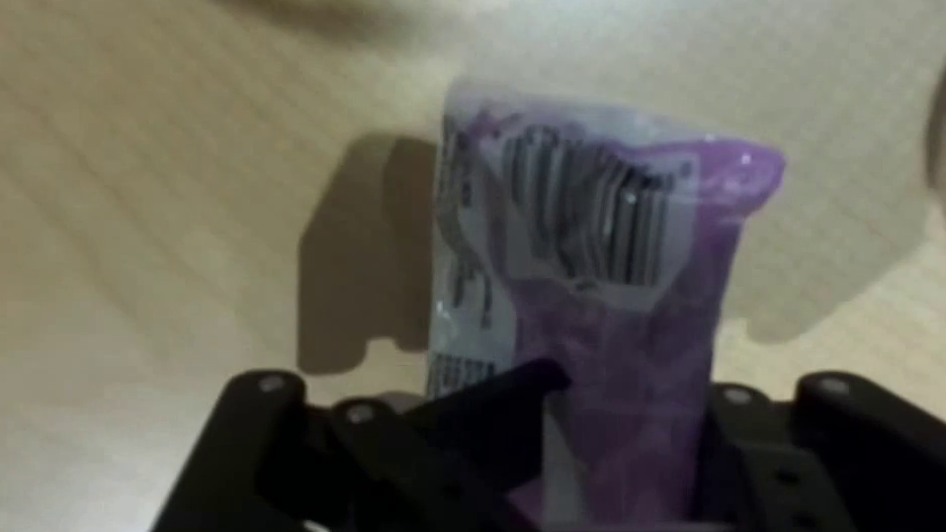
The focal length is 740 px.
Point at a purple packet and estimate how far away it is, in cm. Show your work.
Pixel: (598, 200)
Endpoints: (434, 277), (713, 349)
Apparent size = sqrt((713 - 434)^2 + (349 - 277)^2) = 288 px
Real size: about 5.2 cm
Distance from the camera = focal length * real size / apparent size = 740 * 5.2 / 288 = 13.4 cm
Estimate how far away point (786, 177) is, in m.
0.170
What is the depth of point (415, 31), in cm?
15.7
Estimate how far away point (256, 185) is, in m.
0.160
